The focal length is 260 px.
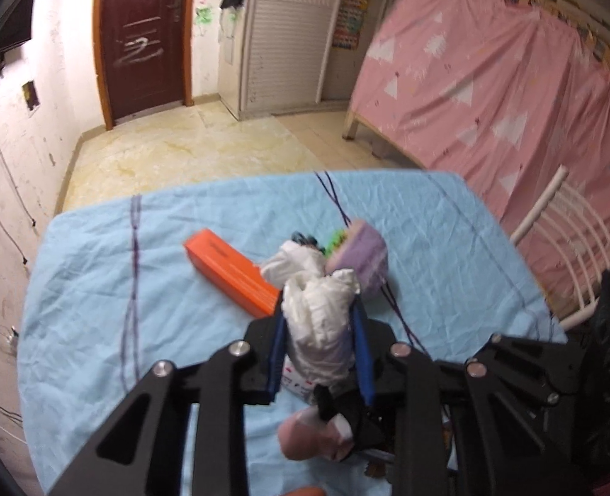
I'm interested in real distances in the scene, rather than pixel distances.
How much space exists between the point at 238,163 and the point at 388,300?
4.919ft

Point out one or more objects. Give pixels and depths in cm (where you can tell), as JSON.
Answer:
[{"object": "blue tablecloth", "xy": [108, 295], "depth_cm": 15.8}, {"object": "crumpled white tissue wad", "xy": [322, 312], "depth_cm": 10.8}, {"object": "orange box", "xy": [232, 274], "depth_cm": 16.4}, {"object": "white chair", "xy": [564, 245]}]

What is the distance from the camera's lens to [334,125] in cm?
200.4

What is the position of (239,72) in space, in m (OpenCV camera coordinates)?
(-0.506, -1.291, 1.528)

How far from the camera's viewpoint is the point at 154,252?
19.0cm

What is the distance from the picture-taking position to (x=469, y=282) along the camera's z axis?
0.721ft

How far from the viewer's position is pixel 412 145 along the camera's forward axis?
137.6 cm

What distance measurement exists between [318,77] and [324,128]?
1.652 ft

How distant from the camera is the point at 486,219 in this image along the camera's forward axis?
0.29m

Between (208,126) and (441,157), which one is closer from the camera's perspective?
(441,157)

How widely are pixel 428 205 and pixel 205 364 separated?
0.29 metres

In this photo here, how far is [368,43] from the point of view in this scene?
70.80 inches

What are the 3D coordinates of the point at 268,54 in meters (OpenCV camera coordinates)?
(-0.299, -1.439, 1.501)

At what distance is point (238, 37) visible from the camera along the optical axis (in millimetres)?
1333

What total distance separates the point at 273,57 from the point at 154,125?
113.6 centimetres

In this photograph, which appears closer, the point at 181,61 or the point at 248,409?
the point at 248,409

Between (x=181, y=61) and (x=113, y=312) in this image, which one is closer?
(x=113, y=312)

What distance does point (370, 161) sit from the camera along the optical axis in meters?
1.72
